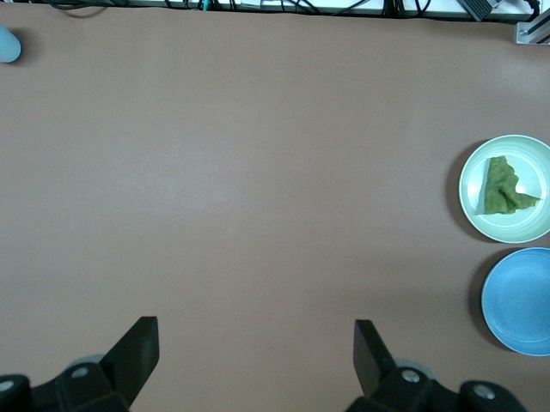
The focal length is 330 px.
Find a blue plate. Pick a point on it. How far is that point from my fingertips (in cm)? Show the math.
Where the fingertips would meet: pixel (256, 335), depth ≈ 16.4 cm
Blue plate: pixel (516, 289), depth ≈ 62.0 cm
Ahead = object depth - fingertip depth = 62.0 - 16.4 = 45.6 cm
Right of the fingertips ≈ 45.9 cm
Down from the fingertips ≈ 8.8 cm
Distance = √(ahead² + right² + down²) = √(45.6² + 45.9² + 8.8²) = 65.3 cm
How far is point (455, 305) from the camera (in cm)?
62.5
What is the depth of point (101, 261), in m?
0.637
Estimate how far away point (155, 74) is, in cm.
64.1
